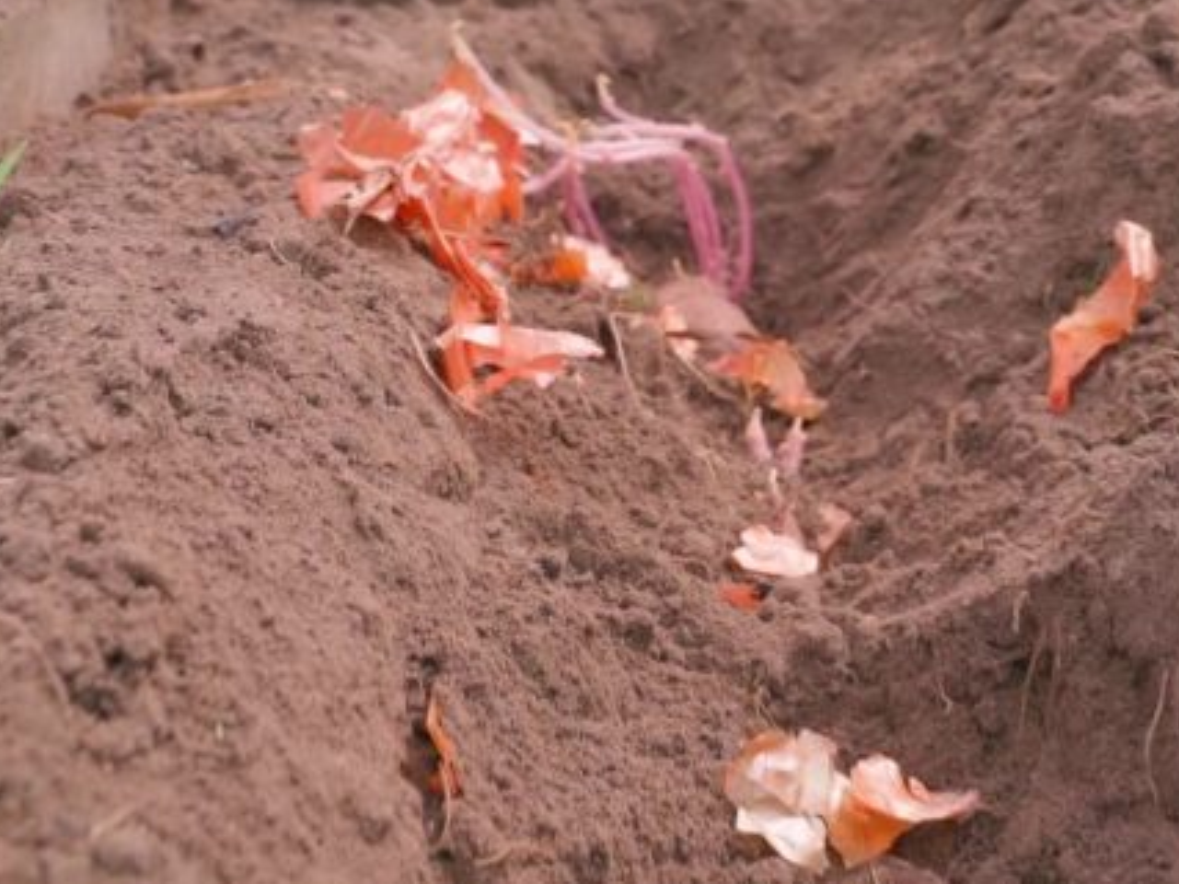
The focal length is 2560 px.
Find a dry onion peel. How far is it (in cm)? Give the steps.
Location: (829, 799)
Edges: (724, 785), (973, 810)
Size in pixels = √((973 − 724)² + (810 − 785)²) = 250 px
Actual size ≈ 8.4 cm
Distance = focal length × actual size / size in pixels = 2560 × 8.4 / 250 = 86.0 cm
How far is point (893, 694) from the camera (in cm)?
90.2
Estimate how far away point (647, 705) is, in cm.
89.1
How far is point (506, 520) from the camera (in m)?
0.945
